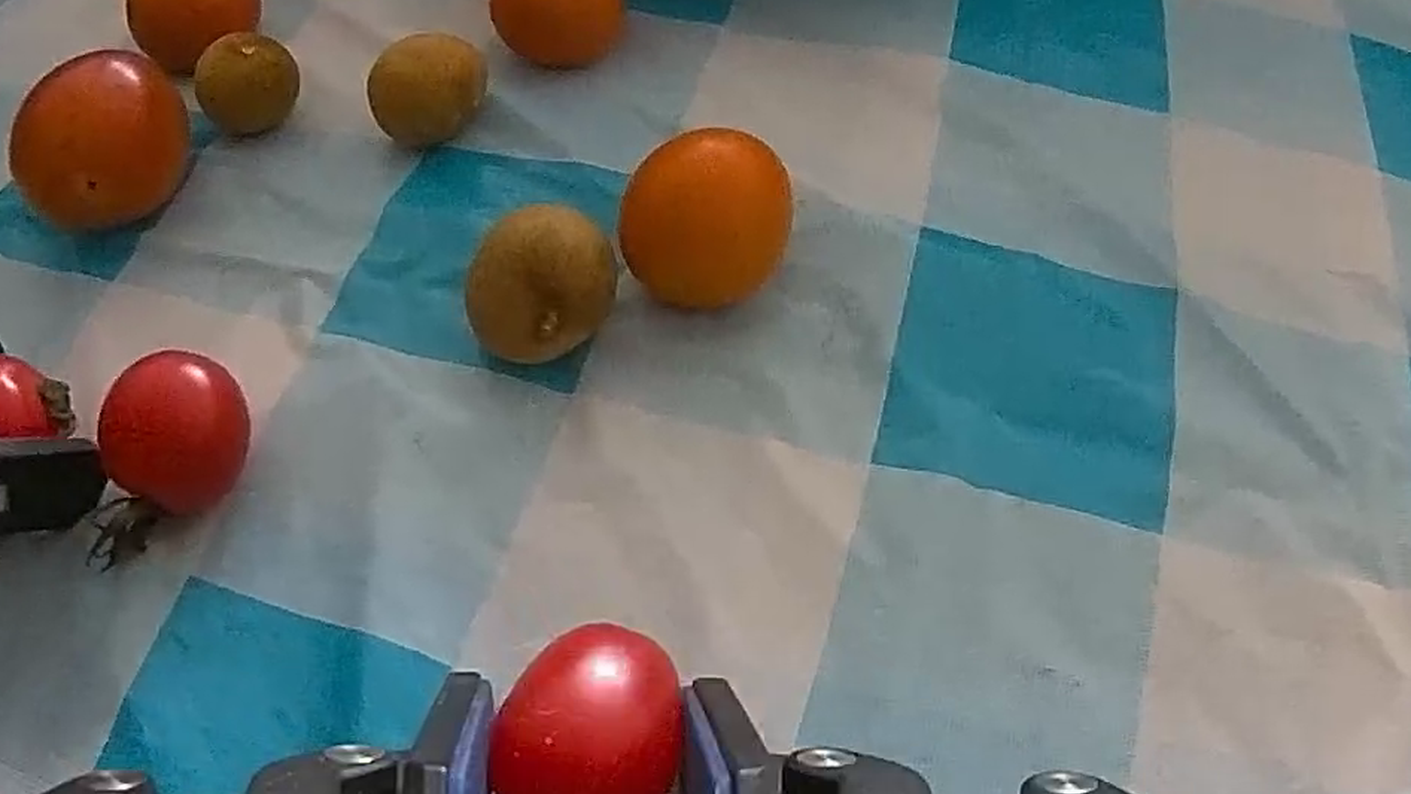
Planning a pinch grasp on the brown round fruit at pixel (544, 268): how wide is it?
The brown round fruit at pixel (544, 268): about 1.1 inches.
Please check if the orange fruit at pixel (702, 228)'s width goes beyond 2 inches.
No.
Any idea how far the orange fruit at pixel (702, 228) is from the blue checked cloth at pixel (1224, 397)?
Straight line: 4.1 inches.
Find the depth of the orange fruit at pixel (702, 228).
Around 7.5 inches.
